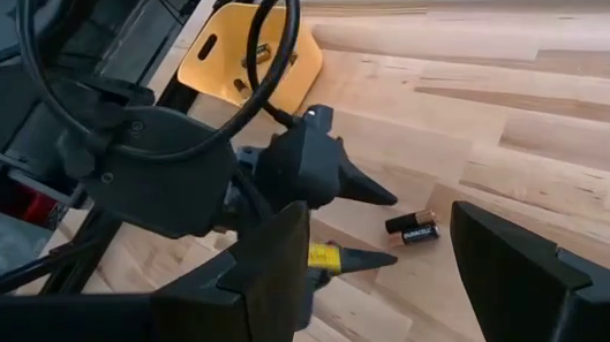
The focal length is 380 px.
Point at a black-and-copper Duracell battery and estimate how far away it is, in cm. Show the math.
Pixel: (424, 233)
Endpoints: (388, 241), (437, 229)
Apparent span = sqrt((437 - 388)^2 + (241 - 229)^2) = 50 px
Physical span: about 5.0 cm
Depth = focal length * physical span / apparent span = 380 * 5.0 / 50 = 38.0 cm
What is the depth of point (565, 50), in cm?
36.8
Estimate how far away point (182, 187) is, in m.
0.186
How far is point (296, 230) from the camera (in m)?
0.088
